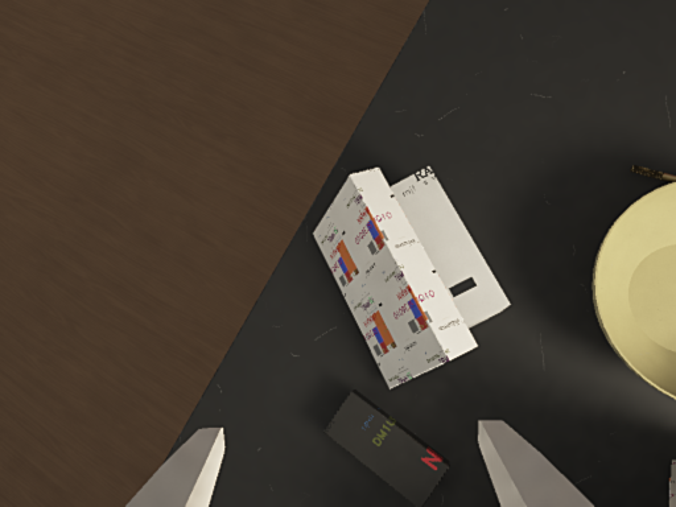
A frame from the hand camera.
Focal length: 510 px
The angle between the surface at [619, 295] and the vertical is 56°.
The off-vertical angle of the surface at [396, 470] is 90°.
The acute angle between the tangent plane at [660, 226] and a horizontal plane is 39°.
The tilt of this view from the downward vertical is 16°.
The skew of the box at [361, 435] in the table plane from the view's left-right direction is 36°.
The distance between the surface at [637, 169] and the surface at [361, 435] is 0.282 m.
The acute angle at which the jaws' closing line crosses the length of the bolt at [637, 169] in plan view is 23°.
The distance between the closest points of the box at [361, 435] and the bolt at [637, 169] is 0.253 m.
